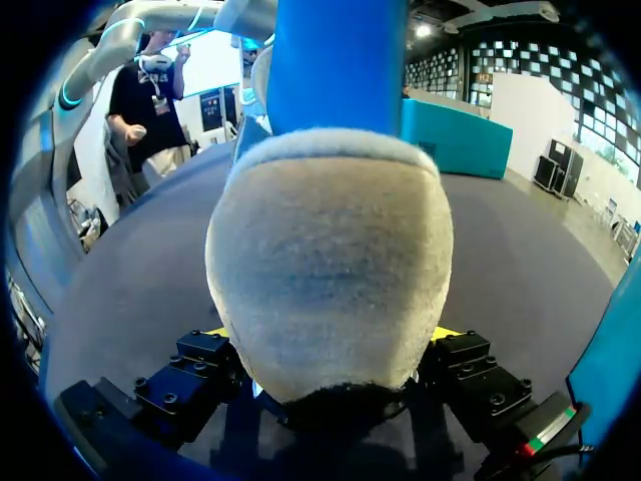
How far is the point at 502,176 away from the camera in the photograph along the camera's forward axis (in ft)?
1.29

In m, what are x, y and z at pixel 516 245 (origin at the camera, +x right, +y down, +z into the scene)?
(0.231, -0.002, 0.194)

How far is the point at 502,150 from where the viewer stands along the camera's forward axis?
1.134 feet

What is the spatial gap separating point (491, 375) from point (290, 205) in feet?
0.28

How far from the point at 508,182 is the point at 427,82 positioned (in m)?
6.33

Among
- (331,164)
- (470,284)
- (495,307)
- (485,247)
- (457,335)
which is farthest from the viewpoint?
(485,247)

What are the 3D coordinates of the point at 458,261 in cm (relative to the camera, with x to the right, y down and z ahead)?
(11.9, 1.4, 17.8)

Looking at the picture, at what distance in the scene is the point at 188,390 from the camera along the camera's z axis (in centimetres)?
4.1

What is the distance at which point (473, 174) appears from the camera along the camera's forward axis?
0.39 metres

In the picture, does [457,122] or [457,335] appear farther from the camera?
[457,122]

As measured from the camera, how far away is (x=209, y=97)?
3.12 meters

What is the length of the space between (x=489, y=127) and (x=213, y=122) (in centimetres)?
506.4

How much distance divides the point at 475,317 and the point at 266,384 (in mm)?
149

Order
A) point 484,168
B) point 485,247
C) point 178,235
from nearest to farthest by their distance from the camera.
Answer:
point 485,247, point 178,235, point 484,168

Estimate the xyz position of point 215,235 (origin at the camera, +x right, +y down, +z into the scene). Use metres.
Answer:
(-0.031, -0.003, 0.049)

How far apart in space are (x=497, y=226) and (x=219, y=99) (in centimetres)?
501.9

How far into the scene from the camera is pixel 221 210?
1.90 inches

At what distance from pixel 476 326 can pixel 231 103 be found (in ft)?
16.77

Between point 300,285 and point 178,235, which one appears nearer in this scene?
point 300,285

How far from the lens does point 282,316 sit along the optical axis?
49 mm

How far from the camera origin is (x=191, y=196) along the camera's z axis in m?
0.31

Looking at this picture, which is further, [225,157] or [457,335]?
[225,157]

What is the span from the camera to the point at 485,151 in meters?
0.35
